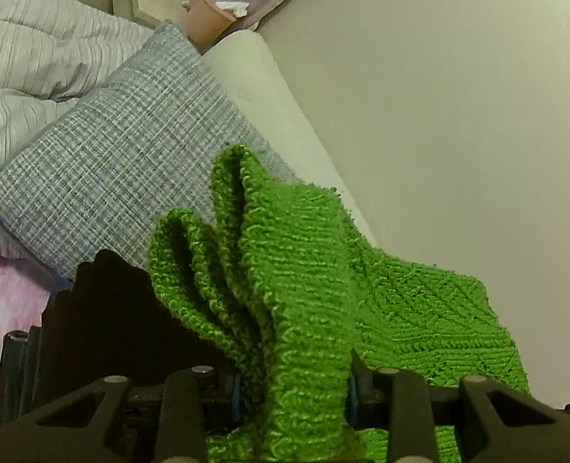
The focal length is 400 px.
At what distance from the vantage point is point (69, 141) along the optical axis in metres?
0.445

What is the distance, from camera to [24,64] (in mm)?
513

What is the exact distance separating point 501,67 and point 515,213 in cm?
30.5

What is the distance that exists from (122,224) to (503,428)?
0.475 meters

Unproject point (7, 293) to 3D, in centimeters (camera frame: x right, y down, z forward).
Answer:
(-36.7, 7.4, 43.2)

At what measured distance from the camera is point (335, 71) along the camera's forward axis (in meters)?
0.923

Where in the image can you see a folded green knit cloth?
(303, 290)

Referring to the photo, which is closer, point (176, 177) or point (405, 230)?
point (176, 177)

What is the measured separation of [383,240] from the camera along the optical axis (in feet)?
2.490

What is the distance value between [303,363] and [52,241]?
1.462 feet

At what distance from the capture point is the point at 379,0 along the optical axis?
88.6 cm

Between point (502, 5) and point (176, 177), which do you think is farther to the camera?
point (502, 5)

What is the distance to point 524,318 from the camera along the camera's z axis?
0.566 meters

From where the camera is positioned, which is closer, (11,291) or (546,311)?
(11,291)

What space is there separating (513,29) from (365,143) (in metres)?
0.420

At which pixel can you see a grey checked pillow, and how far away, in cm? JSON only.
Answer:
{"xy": [122, 151], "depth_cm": 46.9}

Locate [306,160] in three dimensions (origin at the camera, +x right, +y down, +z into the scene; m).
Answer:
(0.041, -0.138, 0.769)

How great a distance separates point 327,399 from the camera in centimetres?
9.6

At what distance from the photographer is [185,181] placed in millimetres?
513
